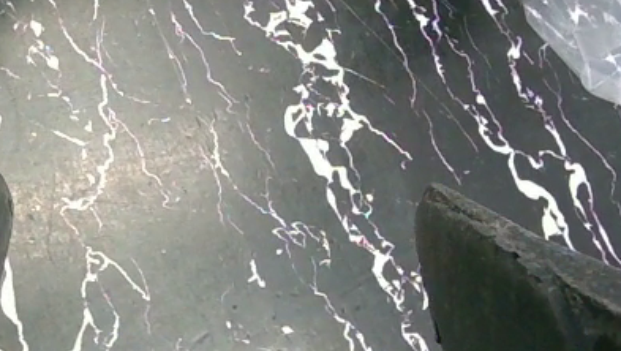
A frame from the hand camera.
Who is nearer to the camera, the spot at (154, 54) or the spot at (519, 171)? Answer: spot at (154, 54)
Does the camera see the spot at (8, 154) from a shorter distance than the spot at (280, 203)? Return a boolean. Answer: true
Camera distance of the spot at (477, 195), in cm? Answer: 47
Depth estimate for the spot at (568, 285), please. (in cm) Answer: 9
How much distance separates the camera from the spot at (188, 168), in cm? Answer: 38
